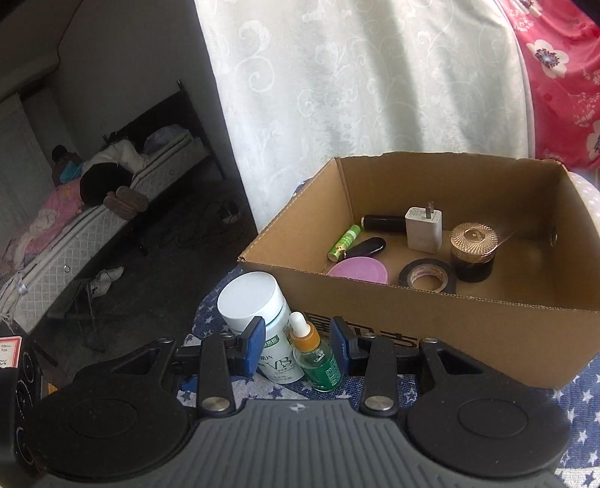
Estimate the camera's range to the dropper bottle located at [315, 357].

Roughly 20.8 centimetres.

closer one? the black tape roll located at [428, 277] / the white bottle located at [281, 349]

The white bottle.

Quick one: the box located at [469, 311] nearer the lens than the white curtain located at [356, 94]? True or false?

True.

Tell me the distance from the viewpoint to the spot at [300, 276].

Roughly 20.3 centimetres.

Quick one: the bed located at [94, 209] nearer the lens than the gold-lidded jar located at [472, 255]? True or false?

False.

